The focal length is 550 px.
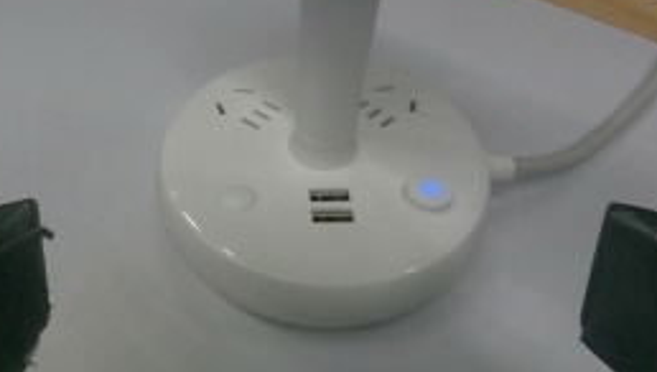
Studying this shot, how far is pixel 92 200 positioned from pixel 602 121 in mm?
226

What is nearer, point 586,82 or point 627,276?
point 627,276

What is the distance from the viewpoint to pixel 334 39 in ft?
0.51

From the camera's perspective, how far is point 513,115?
0.27m

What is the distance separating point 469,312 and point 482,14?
19.4cm

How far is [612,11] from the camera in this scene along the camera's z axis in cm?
37.8

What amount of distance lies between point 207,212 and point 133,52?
0.463 ft

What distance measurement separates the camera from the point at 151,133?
0.772 feet

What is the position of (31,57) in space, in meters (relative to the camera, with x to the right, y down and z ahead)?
(-0.150, -0.065, 0.263)

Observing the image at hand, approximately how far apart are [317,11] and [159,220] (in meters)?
0.10

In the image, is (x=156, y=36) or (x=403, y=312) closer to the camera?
(x=403, y=312)

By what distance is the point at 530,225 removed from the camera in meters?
0.22

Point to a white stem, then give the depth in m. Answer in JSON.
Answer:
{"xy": [342, 6], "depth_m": 0.148}

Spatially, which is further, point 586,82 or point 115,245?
point 586,82

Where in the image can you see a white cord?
[627,113]

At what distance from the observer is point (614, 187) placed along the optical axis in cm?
23.9

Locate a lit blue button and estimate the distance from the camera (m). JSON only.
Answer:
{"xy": [431, 189], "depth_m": 0.185}

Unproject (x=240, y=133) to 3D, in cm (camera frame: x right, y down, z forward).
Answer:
(-3.2, -1.9, 19.7)

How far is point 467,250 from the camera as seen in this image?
0.592 ft

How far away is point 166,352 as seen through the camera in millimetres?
170
